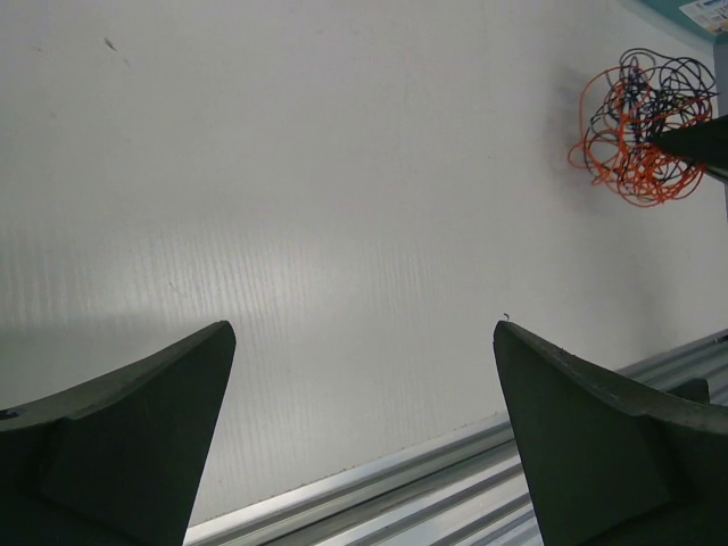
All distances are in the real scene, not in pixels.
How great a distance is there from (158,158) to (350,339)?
163 millimetres

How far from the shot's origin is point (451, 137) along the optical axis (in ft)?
1.195

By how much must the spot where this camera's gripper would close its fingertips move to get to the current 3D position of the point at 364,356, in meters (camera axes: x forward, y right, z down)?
(0.165, 0.000, 0.037)

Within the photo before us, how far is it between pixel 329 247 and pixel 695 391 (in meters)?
0.547

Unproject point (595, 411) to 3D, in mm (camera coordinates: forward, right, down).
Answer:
(84, 43, 25)

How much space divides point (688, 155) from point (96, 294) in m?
0.464

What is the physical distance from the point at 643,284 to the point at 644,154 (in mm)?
172

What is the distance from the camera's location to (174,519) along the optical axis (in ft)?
0.347

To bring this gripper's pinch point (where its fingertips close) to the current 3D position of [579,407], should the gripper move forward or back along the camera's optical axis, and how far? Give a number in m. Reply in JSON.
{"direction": "back", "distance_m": 0.059}

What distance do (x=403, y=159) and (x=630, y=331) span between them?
35.4cm

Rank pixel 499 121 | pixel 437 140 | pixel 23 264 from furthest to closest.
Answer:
pixel 499 121
pixel 437 140
pixel 23 264

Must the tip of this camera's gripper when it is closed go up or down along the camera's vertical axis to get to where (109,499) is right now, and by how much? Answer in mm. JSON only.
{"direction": "down", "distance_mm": 23}

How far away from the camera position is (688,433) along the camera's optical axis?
61 mm

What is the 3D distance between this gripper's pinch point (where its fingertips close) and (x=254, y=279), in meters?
0.143

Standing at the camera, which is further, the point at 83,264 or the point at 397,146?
the point at 397,146

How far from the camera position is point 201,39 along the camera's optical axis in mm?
262

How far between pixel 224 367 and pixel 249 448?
15.1cm

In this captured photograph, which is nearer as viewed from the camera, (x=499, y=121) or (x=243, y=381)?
(x=243, y=381)

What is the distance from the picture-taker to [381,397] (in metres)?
0.321

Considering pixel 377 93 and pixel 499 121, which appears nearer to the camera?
pixel 377 93

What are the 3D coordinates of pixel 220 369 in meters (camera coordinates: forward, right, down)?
(0.137, -0.045, 0.027)

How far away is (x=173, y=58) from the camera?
0.253 m

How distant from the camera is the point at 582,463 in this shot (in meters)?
0.089

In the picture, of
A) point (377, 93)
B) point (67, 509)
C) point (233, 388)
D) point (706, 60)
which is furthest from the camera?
point (706, 60)

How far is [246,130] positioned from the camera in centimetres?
27.4

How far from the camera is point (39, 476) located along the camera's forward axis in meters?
0.063

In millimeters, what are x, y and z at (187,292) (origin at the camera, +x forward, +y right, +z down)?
(253, -102, 7)
